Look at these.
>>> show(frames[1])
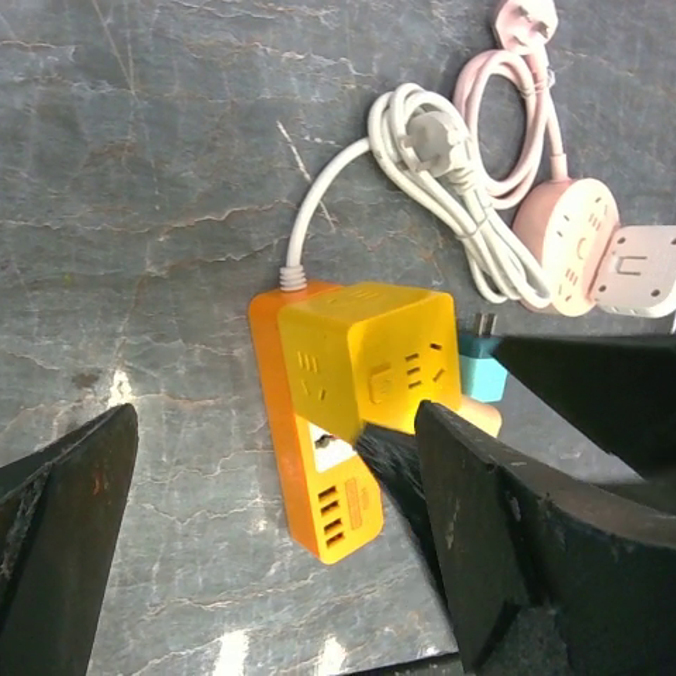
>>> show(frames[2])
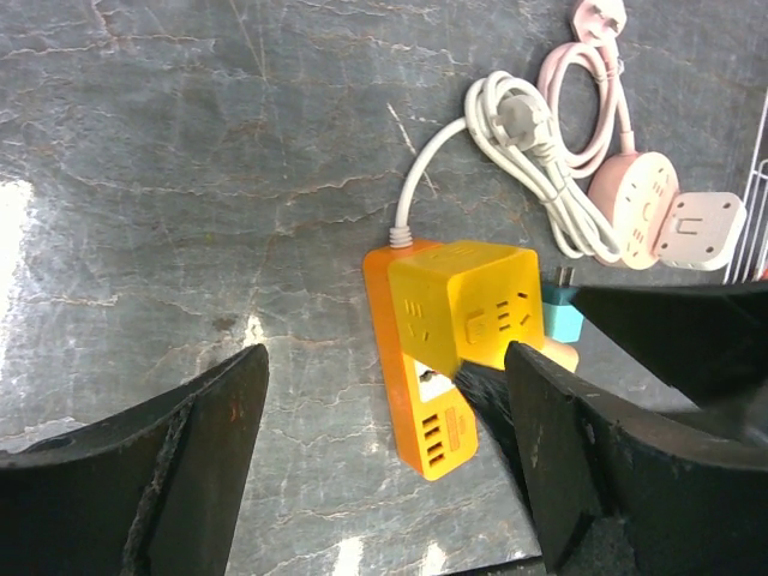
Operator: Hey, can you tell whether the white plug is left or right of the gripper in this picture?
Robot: Right.
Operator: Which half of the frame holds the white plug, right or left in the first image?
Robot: Right.
